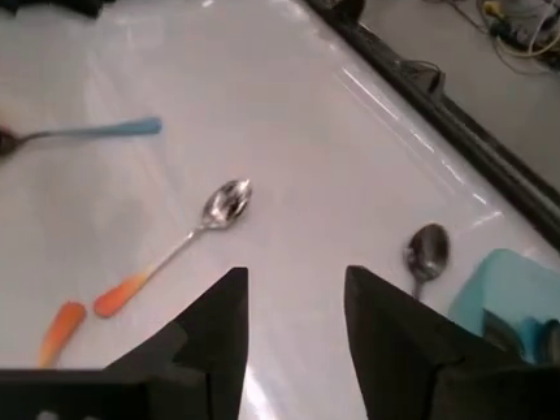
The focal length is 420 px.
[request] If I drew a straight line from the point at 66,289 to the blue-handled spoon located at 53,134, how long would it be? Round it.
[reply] 0.18 metres
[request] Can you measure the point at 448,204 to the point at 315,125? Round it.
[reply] 0.17 metres
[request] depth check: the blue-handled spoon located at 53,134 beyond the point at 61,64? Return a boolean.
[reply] false
